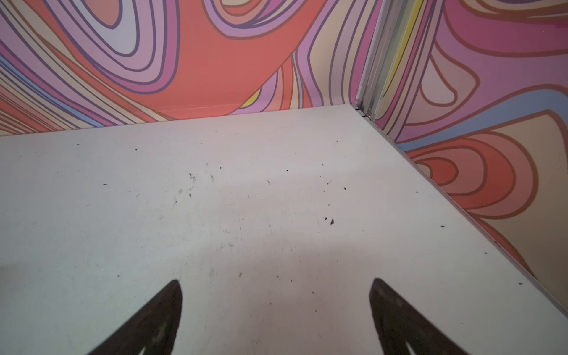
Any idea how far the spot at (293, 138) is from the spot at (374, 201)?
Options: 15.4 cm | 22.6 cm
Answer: 15.4 cm
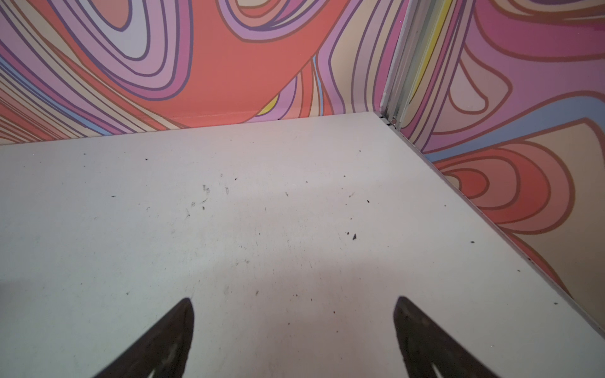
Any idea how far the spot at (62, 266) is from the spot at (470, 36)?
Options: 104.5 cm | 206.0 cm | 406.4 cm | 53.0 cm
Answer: 53.0 cm
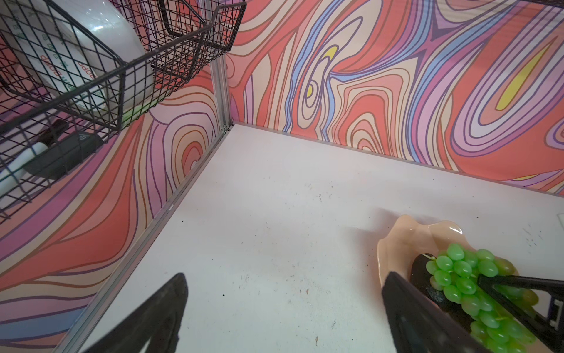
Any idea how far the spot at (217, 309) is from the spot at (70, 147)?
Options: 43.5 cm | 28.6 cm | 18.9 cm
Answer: 28.6 cm
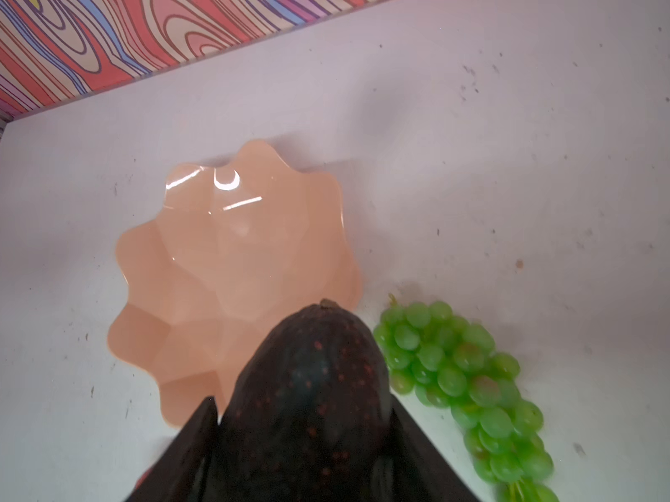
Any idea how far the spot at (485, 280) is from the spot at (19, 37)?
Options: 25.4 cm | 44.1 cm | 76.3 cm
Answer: 76.3 cm
